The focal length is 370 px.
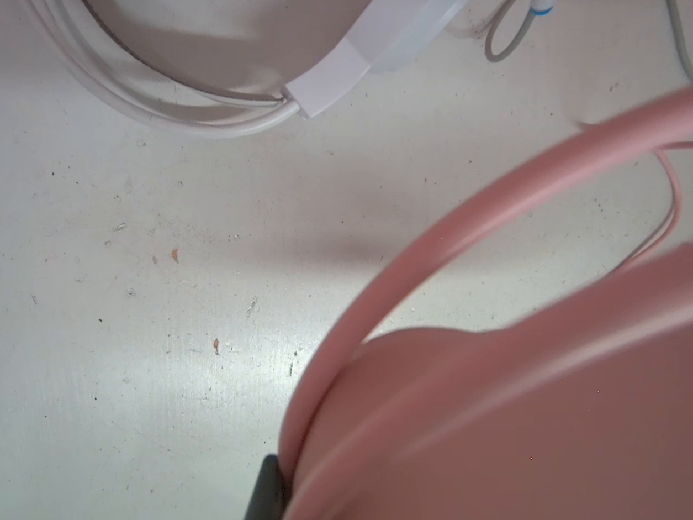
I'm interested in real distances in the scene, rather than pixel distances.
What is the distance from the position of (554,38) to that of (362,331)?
294 mm

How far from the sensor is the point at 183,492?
25.2 centimetres

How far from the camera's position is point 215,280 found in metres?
0.23

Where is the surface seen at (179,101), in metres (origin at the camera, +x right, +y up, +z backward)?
(-0.096, 0.086, -0.203)

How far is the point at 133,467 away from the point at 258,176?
0.675 feet

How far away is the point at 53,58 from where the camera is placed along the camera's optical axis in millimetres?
177

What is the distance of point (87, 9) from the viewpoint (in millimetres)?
173

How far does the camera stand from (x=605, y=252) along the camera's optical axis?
13.68 inches

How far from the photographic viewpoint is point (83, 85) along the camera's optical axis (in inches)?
7.23

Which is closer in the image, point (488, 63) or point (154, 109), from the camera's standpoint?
point (154, 109)

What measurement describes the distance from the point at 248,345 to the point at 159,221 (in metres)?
0.10

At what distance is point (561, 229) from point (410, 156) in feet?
0.48

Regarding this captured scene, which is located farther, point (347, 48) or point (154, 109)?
point (154, 109)

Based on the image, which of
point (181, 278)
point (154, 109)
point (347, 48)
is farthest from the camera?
point (181, 278)

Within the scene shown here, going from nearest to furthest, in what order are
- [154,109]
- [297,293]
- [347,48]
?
1. [347,48]
2. [154,109]
3. [297,293]

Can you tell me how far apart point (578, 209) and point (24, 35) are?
387 millimetres

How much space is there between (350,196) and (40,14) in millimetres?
195

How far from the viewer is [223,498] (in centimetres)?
26.4

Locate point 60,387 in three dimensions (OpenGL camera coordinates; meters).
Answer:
(-0.181, -0.076, -0.207)

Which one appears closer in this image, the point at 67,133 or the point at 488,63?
the point at 67,133

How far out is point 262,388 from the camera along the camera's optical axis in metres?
0.26

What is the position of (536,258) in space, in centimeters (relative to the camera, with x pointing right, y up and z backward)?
(14.7, 0.0, -32.2)

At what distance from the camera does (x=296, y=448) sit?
0.09 metres
